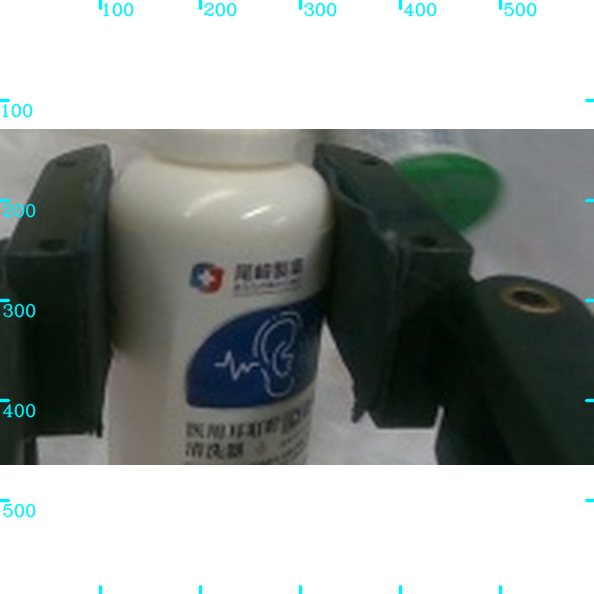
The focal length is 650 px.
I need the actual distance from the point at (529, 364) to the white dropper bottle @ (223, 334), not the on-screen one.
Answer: Somewhere around 4.0 centimetres.
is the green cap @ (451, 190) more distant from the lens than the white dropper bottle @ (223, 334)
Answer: yes
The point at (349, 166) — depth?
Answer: 10.7 centimetres or so.
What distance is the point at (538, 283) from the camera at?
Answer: Looks like 8.7 centimetres.
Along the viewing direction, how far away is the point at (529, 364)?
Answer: Around 7.2 centimetres.
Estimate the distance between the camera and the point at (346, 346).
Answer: It's roughly 9.8 centimetres from the lens.
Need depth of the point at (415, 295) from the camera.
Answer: Depth: 8.5 centimetres.
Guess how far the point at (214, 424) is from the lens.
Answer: Its depth is about 9.8 centimetres.
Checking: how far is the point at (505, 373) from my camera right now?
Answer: Its depth is about 7.2 centimetres.
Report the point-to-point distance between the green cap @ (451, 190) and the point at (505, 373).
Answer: Somewhere around 9.5 centimetres.
